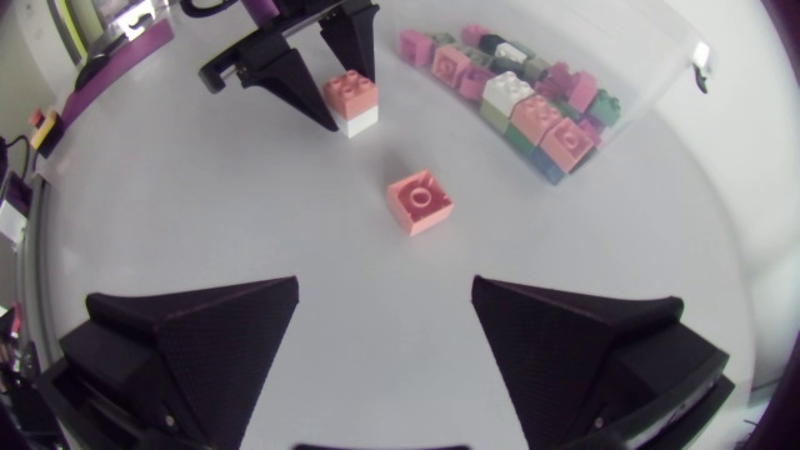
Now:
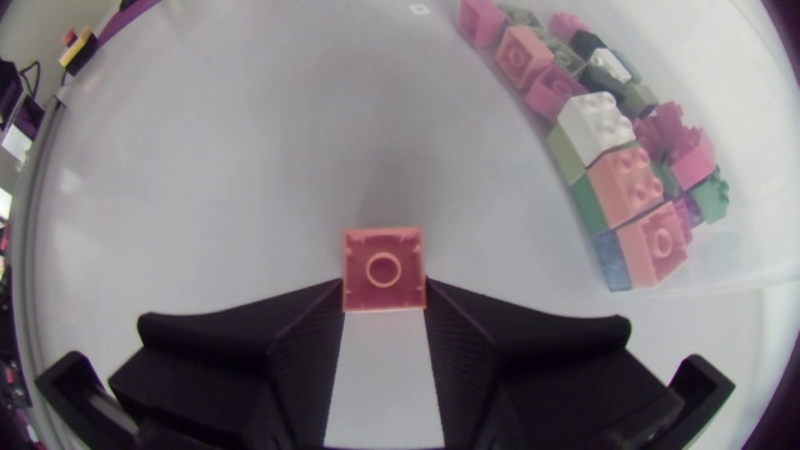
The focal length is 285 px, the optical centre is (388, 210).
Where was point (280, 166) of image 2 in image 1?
[319, 167]
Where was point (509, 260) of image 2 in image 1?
[482, 183]
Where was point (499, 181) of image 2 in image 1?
[459, 143]
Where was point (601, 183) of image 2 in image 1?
[520, 122]
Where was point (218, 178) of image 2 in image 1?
[271, 186]
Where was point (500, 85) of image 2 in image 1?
[440, 88]
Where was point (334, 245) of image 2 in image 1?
[376, 202]
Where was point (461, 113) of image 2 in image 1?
[422, 111]
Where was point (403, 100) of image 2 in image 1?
[383, 111]
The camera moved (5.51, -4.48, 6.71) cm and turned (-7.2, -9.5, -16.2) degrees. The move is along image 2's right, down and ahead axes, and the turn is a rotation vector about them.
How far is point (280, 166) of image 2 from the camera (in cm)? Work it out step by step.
In image 1: (319, 167)
Lens distortion: small
With the camera's turn undone = (319, 167) rotated by (7.2, 9.5, 16.2) degrees = (385, 120)
Disparity in x = 385 - 280 = 105 px
Pixels from centre = 385 - 388 = -3 px
Depth = (focal length * move right - pixels from centre * move ahead) / disparity = (285 * 5.51 - (-3) * 6.71) / 105 = (1570.35 - (-20.13)) / 105 = 1590.48 / 105 = 15.1 cm
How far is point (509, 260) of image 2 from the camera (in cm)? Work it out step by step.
In image 1: (482, 183)
Lens distortion: too large to triangulate
Depth by eye ~ 12.9 cm
